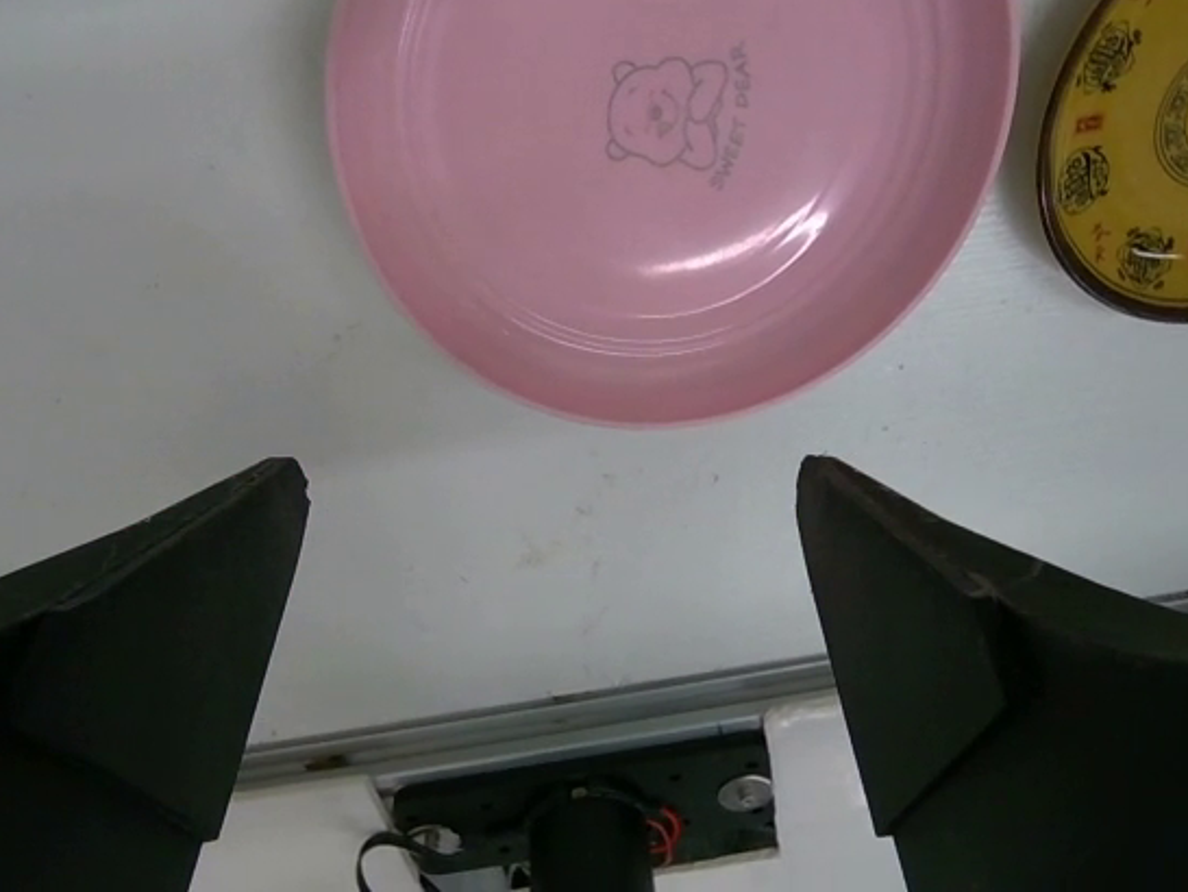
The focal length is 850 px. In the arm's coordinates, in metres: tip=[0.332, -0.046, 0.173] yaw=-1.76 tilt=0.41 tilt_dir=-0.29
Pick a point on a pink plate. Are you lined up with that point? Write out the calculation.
Pink plate: pixel (673, 112)
Spot straight below the gripper: (542, 226)
Gap right in the image ≈ 0.041 m
Gap up in the image ≈ 0.036 m
Image right, in the arm's axes = (cos(yaw), sin(yaw)) = (cos(-1.76), sin(-1.76)) = (-0.188, -0.982)
Image up, in the arm's axes = (-sin(yaw), cos(yaw)) = (0.982, -0.188)
Move = gap right × image right + gap up × image up = 0.041 × (-0.188, -0.982) + 0.036 × (0.982, -0.188) = (0.028, -0.047) m
New position = tip + move = (0.332, -0.046) + (0.028, -0.047) = (0.360, -0.093) m
Distance to move = √(0.028² + (-0.047)²) = 0.055 m
Lined up (within 0.02 m)? 0.055 ≥ 0.02, so no
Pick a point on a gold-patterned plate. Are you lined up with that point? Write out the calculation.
Gold-patterned plate: pixel (1173, 112)
Spot straight below the gripper: (542, 226)
Gap right in the image ≈ 0.209 m
Gap up in the image ≈ 0.032 m
Image right, in the arm's axes = (cos(yaw), sin(yaw)) = (cos(-1.76), sin(-1.76)) = (-0.188, -0.982)
Image up, in the arm's axes = (-sin(yaw), cos(yaw)) = (0.982, -0.188)
Move = gap right × image right + gap up × image up = 0.209 × (-0.188, -0.982) + 0.032 × (0.982, -0.188) = (-0.008, -0.211) m
New position = tip + move = (0.332, -0.046) + (-0.008, -0.211) = (0.324, -0.257) m
Distance to move = √((-0.008)² + (-0.211)²) = 0.211 m
Lined up (within 0.02 m)? 0.211 ≥ 0.02, so no
